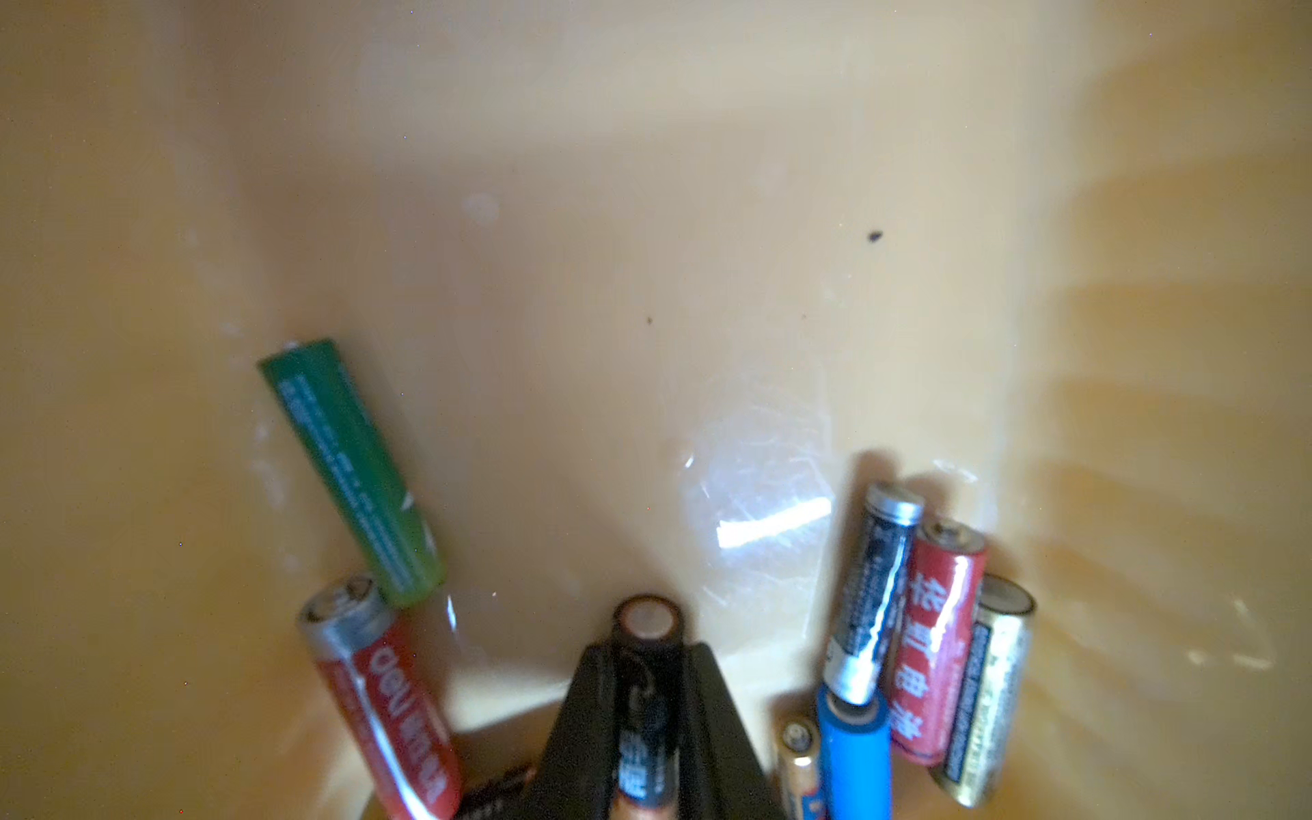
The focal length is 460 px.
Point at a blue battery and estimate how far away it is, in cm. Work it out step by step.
Position in the image: (853, 752)
Opposite edges: (820, 756), (890, 753)
Span in pixels = sqrt((890 - 820)^2 + (756 - 753)^2) = 70 px
Actual span ≈ 1.4 cm
Distance from the camera = focal length * actual span / span in pixels = 460 * 1.4 / 70 = 9.2 cm
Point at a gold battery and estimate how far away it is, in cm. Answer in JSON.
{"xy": [986, 682], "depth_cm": 9.2}
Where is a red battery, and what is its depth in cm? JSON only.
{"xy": [378, 702], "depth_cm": 8.2}
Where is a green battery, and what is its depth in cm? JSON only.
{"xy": [351, 473], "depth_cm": 7.4}
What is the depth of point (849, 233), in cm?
7.9
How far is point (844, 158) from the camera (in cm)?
7.5
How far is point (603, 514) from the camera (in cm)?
8.9
